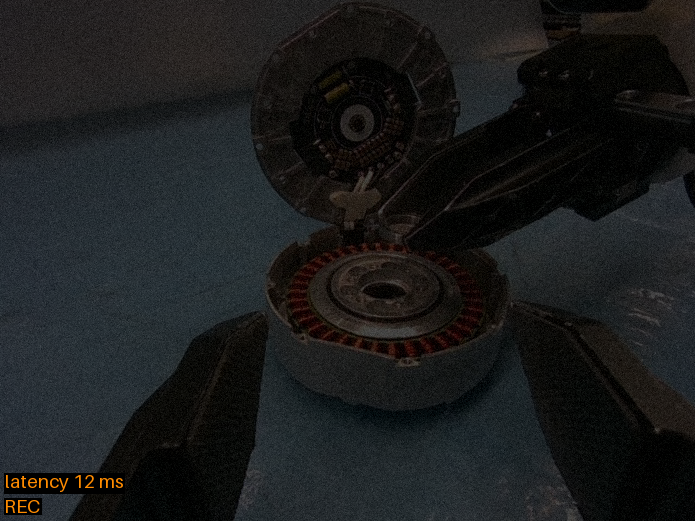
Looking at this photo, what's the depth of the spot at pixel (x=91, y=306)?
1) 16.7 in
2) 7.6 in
2) 7.6 in
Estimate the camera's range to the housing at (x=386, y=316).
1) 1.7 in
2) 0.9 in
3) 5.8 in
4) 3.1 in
3) 5.8 in
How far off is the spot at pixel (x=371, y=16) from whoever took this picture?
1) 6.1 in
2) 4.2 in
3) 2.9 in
1) 6.1 in
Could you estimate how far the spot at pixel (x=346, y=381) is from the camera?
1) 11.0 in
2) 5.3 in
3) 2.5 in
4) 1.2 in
2) 5.3 in
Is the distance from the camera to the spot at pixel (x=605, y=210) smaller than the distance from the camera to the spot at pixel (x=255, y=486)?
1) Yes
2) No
2) No
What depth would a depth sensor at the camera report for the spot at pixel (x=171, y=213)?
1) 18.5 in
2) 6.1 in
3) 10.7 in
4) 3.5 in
3) 10.7 in
